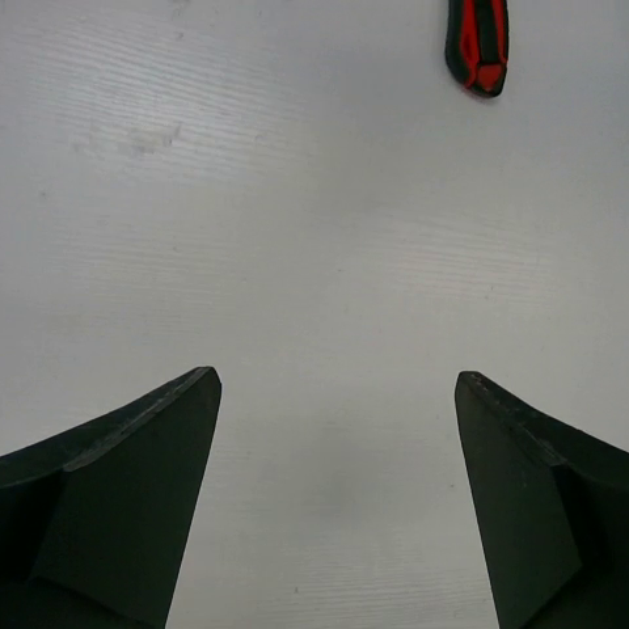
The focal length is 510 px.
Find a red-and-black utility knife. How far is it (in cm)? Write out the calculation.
Pixel: (476, 38)
Opposite edges: (446, 48), (507, 48)
Apparent size = 507 - 446 = 61 px
Real size ≈ 3.9 cm
Depth = focal length * real size / apparent size = 510 * 3.9 / 61 = 32.6 cm
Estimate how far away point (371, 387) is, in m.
0.345
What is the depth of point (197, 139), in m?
0.301
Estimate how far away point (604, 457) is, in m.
0.082
